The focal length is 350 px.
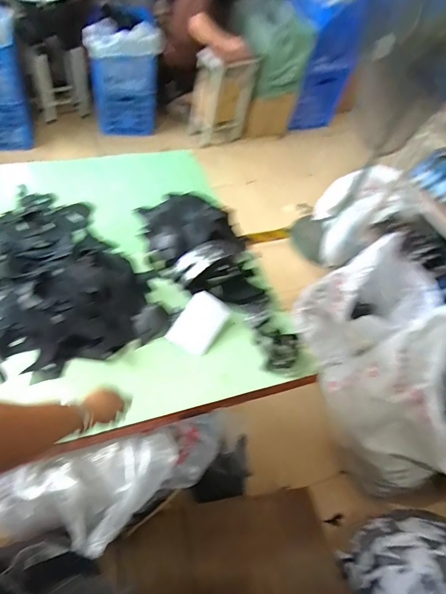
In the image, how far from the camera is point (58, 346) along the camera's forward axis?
78.4cm

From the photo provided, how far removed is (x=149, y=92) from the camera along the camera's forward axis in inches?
100.61

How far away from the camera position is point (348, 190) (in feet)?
7.447

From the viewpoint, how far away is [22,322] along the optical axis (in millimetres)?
795

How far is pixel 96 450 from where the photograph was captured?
0.716 metres

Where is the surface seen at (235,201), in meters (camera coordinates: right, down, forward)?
(0.063, -0.675, 2.754)

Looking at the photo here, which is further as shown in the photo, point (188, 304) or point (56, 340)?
point (188, 304)

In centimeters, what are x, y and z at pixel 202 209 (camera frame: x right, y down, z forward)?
(-7.3, -25.5, 111.0)

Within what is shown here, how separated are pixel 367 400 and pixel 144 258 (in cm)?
104.0

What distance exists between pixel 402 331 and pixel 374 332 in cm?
18.0

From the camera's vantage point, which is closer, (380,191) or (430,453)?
(430,453)

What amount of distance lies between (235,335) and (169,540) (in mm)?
814

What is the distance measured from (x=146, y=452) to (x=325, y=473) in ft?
3.517

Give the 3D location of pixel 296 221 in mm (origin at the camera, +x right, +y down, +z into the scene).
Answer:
(473, -490, 2585)

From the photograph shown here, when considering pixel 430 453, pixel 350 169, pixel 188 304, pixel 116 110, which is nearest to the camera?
pixel 188 304

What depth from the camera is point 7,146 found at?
2350mm

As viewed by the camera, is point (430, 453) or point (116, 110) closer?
point (430, 453)

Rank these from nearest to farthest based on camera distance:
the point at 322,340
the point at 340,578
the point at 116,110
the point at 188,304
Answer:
the point at 188,304
the point at 340,578
the point at 322,340
the point at 116,110

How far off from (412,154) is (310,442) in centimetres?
129.4

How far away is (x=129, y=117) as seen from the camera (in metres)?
2.626

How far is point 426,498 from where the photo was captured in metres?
1.491

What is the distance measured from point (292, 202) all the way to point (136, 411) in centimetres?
211.9

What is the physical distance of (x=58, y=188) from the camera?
1.212 m
